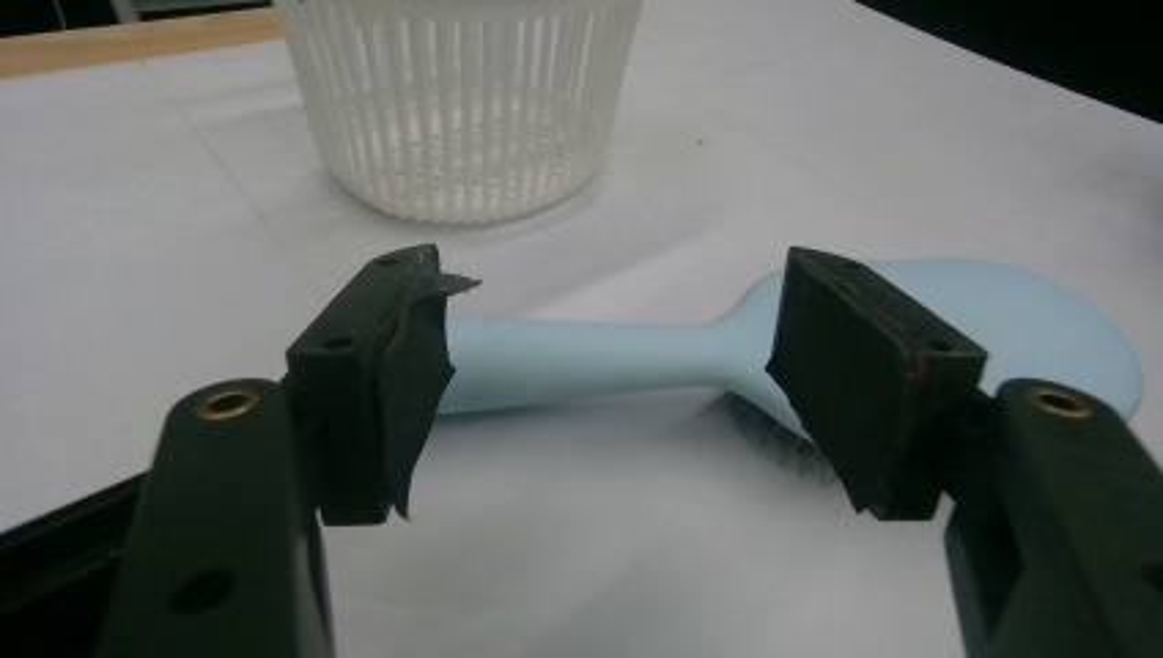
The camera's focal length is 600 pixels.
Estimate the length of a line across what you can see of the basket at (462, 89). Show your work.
Real span ≈ 11.8 cm
Opposite edges: (308, 111), (613, 111)
Span in the image = 613 − 308 = 305 px
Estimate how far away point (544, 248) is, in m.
0.242
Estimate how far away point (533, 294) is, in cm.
22.3
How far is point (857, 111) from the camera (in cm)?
37.1
